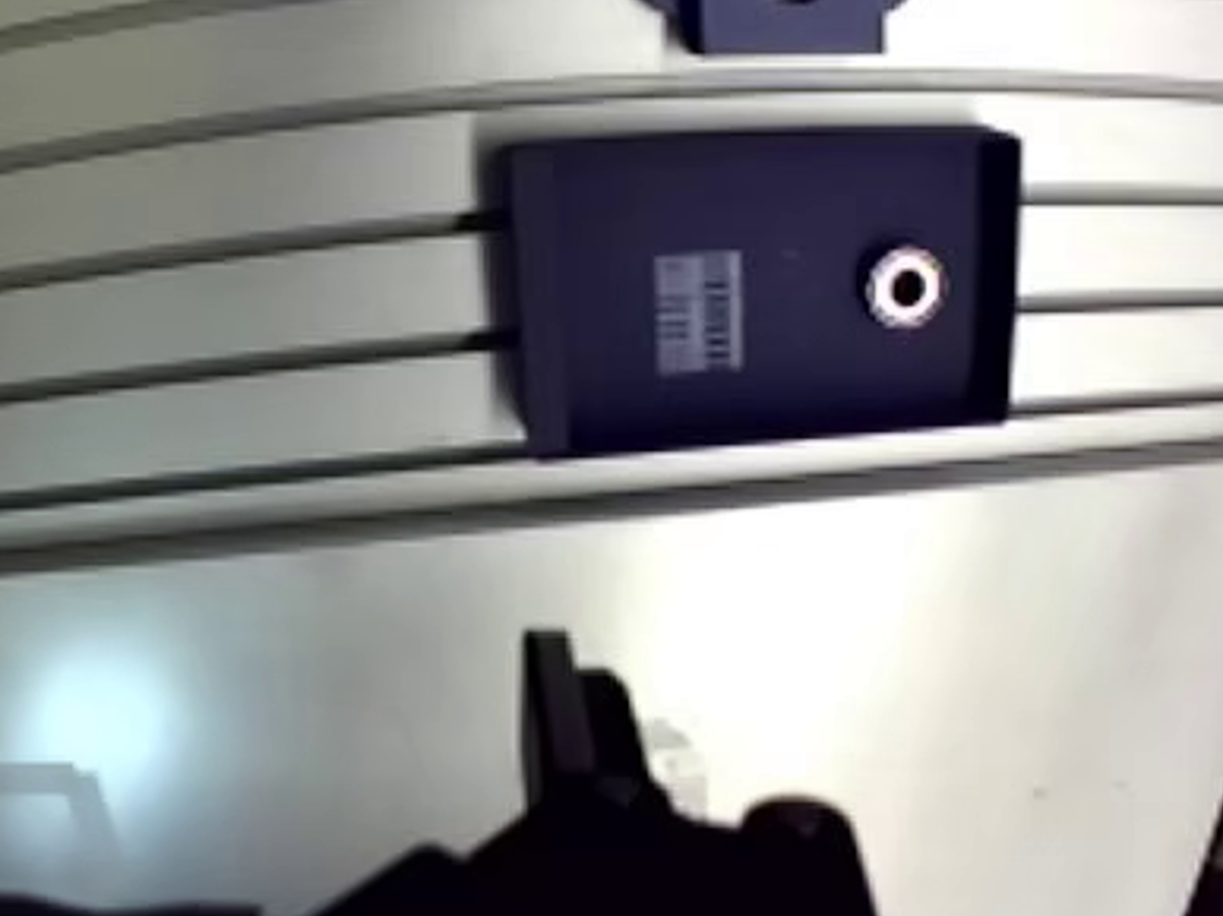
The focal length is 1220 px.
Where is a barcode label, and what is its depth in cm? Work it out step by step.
Pixel: (699, 279)
Edges: (696, 255), (700, 372)
Size in pixels = sqrt((700 - 696)**2 + (372 - 255)**2) = 117 px
True size ~ 4.9 cm
Distance = focal length * true size / size in pixels = 1220 * 4.9 / 117 = 51.1 cm
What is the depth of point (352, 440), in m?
0.51
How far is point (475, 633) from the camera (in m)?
0.54
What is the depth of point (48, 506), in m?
0.52
